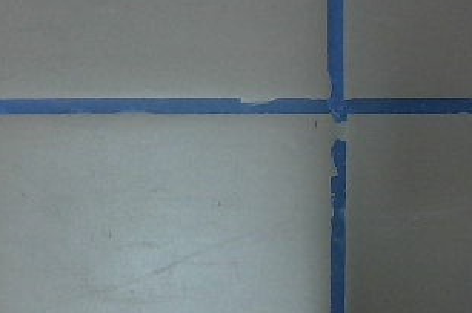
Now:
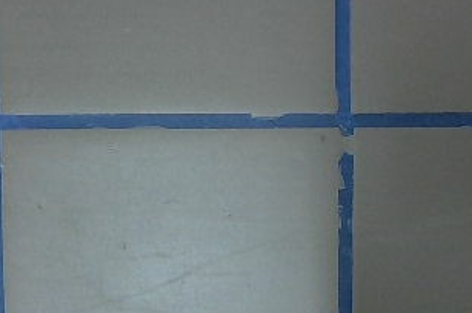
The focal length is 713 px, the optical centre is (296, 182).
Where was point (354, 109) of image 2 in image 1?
[347, 95]
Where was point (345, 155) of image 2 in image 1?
[337, 142]
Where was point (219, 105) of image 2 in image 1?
[207, 89]
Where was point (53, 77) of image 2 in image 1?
[35, 60]
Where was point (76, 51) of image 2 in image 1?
[59, 33]
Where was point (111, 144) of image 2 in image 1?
[96, 130]
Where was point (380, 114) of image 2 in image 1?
[374, 99]
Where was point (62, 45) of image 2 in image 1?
[45, 26]
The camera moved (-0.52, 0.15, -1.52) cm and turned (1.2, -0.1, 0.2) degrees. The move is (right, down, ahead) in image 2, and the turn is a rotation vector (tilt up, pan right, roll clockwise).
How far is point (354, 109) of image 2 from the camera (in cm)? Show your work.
Match in image 1: (347, 95)
Lens distortion: small
Corrected for the turn = (347, 95) rotated by (-1.2, 0.1, -0.2) degrees = (348, 110)
Parallax in x = 348 − 354 = -6 px, too small to triangulate
Estimated depth ≈ 47.4 cm
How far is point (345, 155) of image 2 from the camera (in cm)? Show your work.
Match in image 1: (337, 142)
Lens distortion: small
Corrected for the turn = (337, 142) rotated by (-1.2, 0.1, -0.2) degrees = (338, 157)
Parallax in x = 338 − 345 = -7 px, too small to triangulate
Estimated depth ≈ 47.7 cm
